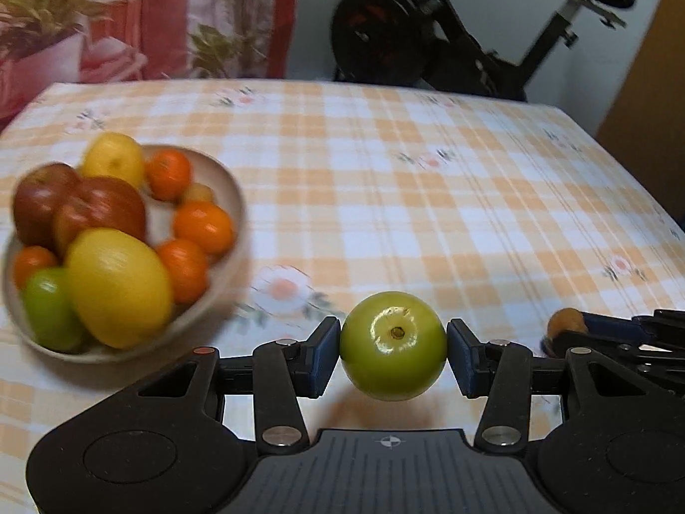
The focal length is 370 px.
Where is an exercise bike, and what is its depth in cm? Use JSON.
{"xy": [383, 38], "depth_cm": 127.0}
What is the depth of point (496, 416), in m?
0.067
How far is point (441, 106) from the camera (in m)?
0.487
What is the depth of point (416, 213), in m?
0.315
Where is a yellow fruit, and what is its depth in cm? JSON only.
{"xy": [120, 288], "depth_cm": 13.8}
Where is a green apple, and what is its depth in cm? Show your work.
Pixel: (392, 335)
Edges: (393, 291), (393, 400)
Size in the image = 400 - 291 = 109 px
Real size ≈ 4.4 cm
Distance = focal length × real size / size in the image = 370 × 4.4 / 109 = 14.9 cm
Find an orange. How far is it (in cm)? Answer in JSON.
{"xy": [184, 261], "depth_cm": 18.8}
